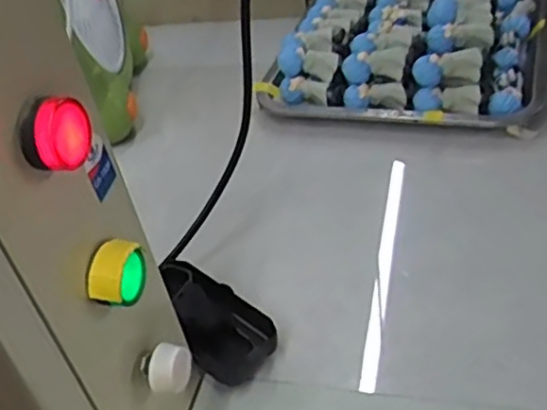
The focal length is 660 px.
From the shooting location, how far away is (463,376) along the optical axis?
0.405 meters

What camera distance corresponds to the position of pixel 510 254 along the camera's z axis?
46.3 centimetres

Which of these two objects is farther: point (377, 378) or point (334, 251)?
point (334, 251)

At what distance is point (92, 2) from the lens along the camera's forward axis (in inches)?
24.09

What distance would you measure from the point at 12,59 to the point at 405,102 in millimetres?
394

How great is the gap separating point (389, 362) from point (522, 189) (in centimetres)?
17.5

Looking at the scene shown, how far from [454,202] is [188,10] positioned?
43.0 centimetres

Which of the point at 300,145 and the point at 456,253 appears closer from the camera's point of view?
the point at 456,253

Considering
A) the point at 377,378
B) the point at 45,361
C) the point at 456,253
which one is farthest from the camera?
the point at 456,253

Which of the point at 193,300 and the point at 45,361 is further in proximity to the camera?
the point at 193,300

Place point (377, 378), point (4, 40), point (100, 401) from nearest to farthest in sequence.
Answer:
point (4, 40) → point (100, 401) → point (377, 378)

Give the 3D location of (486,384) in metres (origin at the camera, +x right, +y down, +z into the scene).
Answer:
(0.128, 0.108, 0.400)

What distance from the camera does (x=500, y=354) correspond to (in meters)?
0.411

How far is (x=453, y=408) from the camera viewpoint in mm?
385

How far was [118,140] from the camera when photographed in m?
0.624

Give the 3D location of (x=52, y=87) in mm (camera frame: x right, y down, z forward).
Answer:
(-89, -47, 265)

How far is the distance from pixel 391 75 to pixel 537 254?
0.686 ft

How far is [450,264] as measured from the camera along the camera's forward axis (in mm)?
468

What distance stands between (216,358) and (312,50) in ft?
1.060

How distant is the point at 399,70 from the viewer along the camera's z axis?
0.573m

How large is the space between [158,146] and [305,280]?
12.74 inches

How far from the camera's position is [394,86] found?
0.577 meters

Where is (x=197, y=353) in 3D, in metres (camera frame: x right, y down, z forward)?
(-0.048, 0.094, 0.416)
